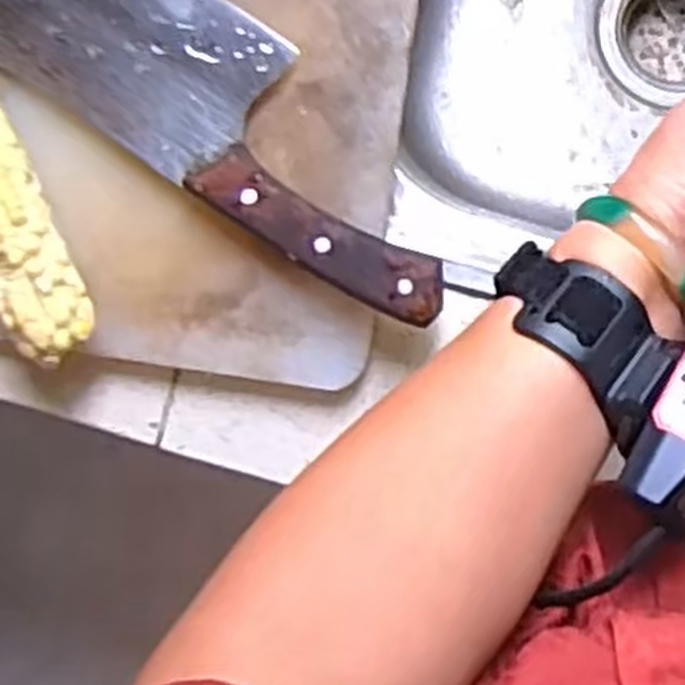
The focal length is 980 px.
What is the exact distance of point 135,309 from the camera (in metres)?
0.477

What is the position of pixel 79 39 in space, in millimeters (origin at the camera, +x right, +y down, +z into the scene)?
(-126, -146, 460)

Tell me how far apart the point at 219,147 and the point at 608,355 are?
0.696 feet

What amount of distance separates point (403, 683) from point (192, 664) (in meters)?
0.060

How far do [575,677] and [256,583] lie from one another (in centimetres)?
10.0

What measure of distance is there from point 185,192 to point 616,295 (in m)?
0.213

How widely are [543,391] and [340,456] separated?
0.069 m

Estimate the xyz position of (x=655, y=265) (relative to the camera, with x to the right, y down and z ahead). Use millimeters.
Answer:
(112, -28, 344)

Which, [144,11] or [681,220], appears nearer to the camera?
[681,220]

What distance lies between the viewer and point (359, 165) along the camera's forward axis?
0.457m

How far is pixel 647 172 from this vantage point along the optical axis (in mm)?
355

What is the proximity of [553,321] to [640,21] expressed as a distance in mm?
374

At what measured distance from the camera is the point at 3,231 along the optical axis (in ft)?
1.458

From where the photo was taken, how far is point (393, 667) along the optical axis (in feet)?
0.974

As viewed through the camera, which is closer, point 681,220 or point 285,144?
point 681,220

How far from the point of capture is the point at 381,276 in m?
0.434

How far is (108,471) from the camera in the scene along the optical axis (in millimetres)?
1572

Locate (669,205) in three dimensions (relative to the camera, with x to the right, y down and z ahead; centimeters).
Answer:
(11.9, -5.0, 34.6)

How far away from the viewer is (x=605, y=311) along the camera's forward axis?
0.333 meters

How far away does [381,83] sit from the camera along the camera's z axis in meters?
0.448
